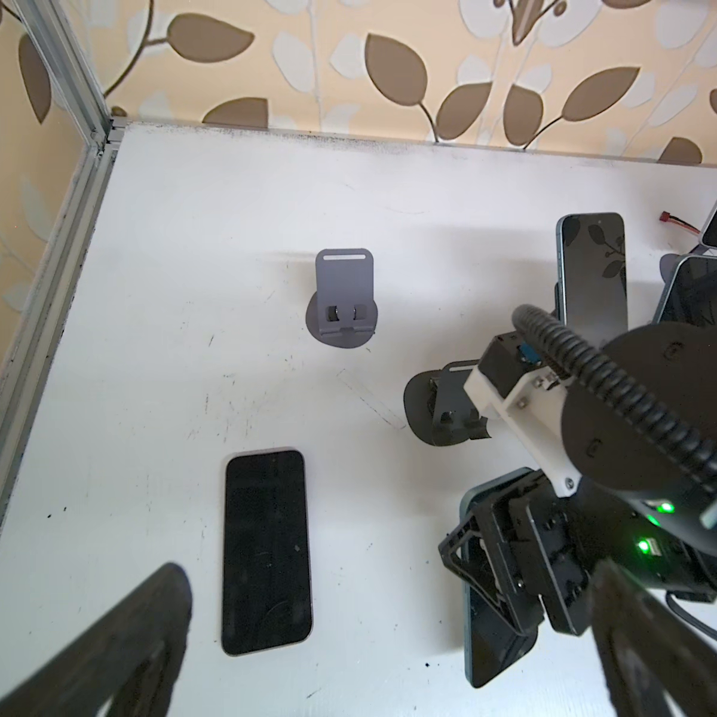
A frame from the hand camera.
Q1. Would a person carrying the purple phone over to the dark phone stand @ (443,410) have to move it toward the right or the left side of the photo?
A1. right

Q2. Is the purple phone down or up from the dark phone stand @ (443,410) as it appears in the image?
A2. down

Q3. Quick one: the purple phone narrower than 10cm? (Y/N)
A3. Y.

